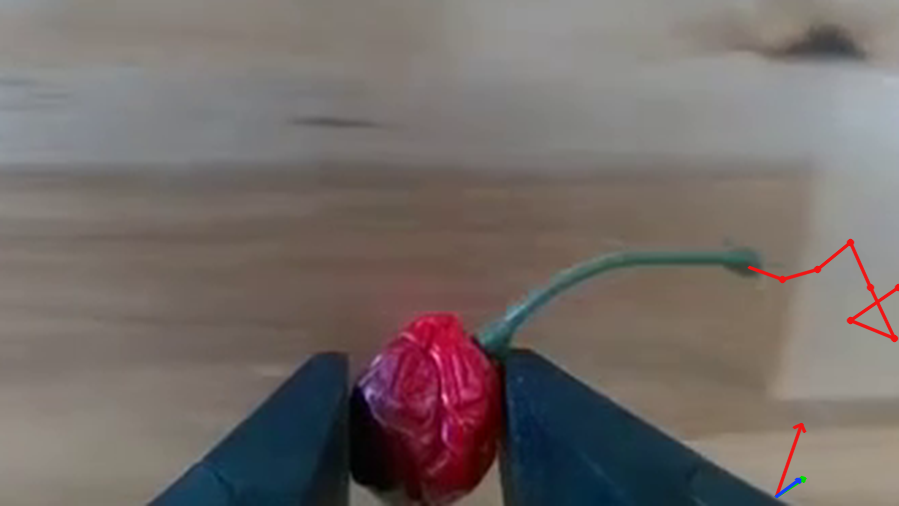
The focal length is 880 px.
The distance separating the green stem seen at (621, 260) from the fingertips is 3 centimetres.
